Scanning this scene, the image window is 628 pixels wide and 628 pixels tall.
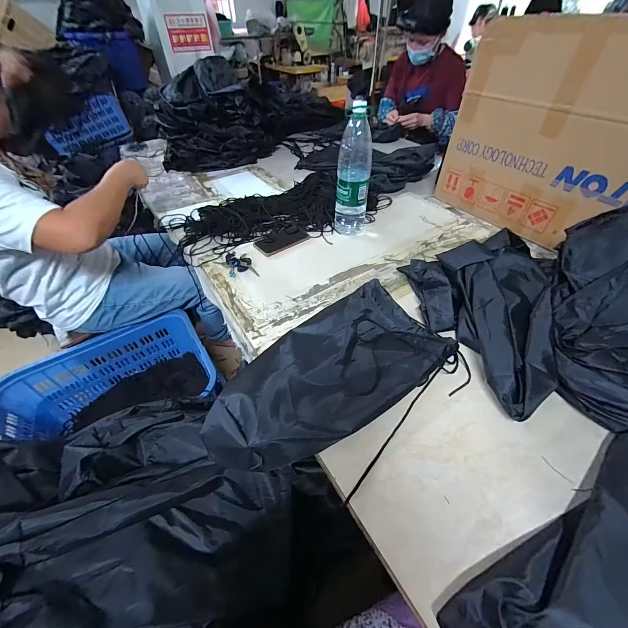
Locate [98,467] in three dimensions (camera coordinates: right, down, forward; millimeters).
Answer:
(-398, 284, 536)

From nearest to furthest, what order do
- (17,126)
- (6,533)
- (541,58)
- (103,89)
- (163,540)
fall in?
1. (6,533)
2. (163,540)
3. (541,58)
4. (17,126)
5. (103,89)

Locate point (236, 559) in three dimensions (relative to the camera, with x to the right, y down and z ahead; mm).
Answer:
(-141, 449, 529)

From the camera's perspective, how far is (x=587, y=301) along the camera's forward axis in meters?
0.580

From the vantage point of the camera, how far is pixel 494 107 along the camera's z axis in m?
0.780

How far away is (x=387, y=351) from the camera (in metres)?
0.558

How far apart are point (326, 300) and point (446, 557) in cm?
48.4

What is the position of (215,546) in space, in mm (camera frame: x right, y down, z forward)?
(-173, 409, 510)

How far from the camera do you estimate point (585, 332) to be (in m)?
0.547

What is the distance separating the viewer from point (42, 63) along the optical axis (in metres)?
1.515

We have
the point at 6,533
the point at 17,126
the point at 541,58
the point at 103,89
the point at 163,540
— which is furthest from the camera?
the point at 103,89

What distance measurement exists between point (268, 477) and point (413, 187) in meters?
1.064

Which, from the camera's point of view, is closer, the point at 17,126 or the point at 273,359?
the point at 273,359

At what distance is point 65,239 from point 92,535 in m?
0.563

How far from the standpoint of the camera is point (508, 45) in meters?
0.695

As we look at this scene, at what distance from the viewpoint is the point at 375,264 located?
30.38 inches

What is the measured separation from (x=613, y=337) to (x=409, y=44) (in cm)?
147.1

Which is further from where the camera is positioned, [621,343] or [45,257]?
[45,257]

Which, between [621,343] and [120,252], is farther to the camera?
[120,252]

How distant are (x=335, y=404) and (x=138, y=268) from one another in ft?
2.797

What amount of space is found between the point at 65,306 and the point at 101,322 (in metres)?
0.106

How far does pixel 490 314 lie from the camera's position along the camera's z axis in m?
0.561

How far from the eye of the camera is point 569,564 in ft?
1.101
